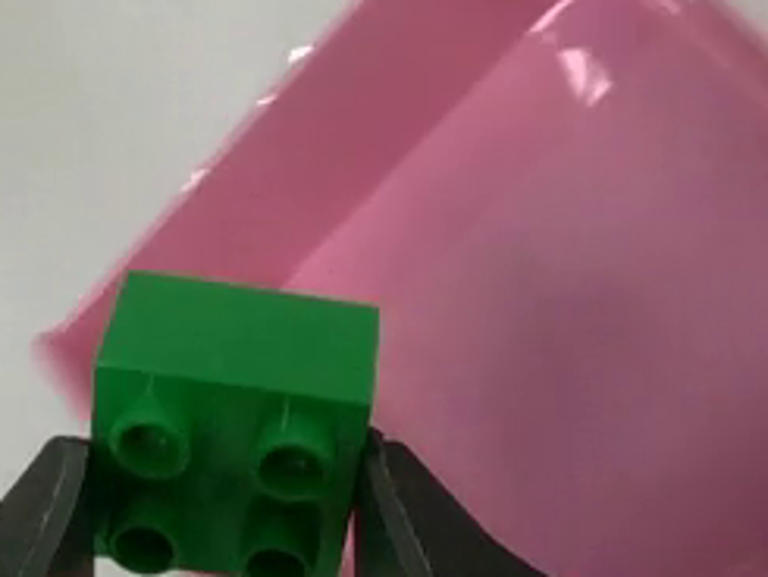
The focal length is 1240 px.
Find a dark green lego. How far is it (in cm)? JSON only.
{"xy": [233, 387], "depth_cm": 13.5}
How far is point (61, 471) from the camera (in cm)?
12.9
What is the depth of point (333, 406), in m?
0.135
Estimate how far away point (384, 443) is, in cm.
14.1
